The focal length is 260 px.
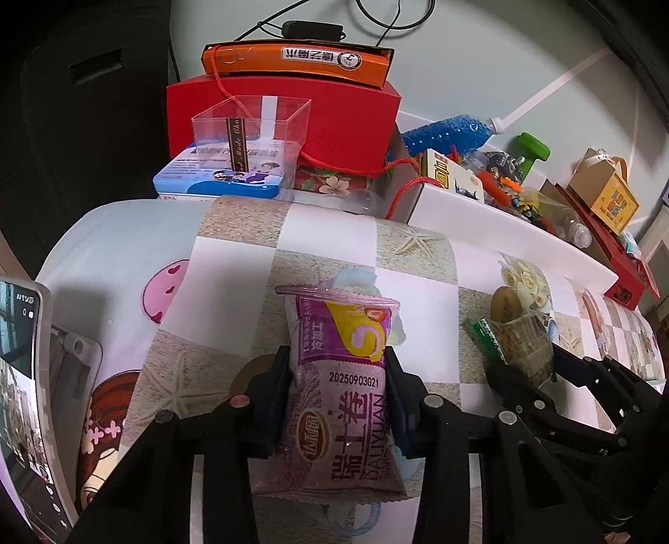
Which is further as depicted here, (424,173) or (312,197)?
(312,197)

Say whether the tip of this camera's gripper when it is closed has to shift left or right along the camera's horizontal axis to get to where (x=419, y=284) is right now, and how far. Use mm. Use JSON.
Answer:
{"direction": "right", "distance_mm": 54}

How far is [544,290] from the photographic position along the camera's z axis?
17.9cm

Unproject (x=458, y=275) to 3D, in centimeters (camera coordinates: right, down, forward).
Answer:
(8.7, -0.9, 16.4)

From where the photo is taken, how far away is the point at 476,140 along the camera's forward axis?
331 millimetres

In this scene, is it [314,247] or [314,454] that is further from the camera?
[314,247]

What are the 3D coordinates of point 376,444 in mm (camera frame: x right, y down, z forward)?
(15, 54, 76)

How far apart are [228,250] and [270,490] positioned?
128 mm

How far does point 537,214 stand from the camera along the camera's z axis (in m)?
0.354

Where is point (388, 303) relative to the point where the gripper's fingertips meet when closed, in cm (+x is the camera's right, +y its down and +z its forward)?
(2.7, -2.7, -0.9)

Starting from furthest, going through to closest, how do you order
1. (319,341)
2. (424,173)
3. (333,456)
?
1. (424,173)
2. (319,341)
3. (333,456)

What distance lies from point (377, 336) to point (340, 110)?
0.259m

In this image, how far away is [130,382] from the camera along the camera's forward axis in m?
0.099

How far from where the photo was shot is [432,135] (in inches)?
13.78

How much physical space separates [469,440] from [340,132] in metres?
0.303

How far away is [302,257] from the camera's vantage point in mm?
149

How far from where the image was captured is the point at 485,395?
0.129 m

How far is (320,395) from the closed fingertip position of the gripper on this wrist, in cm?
4.8

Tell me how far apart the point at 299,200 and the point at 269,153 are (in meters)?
0.126

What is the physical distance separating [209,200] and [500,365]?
260 millimetres

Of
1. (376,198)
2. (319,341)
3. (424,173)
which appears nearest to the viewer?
(319,341)

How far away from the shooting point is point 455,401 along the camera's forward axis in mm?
125

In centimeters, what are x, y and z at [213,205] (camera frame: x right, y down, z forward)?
(-8.3, -5.7, 15.8)

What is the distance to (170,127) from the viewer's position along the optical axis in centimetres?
24.7

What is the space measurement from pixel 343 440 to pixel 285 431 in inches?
0.81

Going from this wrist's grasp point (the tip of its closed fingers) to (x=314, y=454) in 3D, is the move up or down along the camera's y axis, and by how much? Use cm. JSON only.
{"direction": "down", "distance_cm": 2.0}
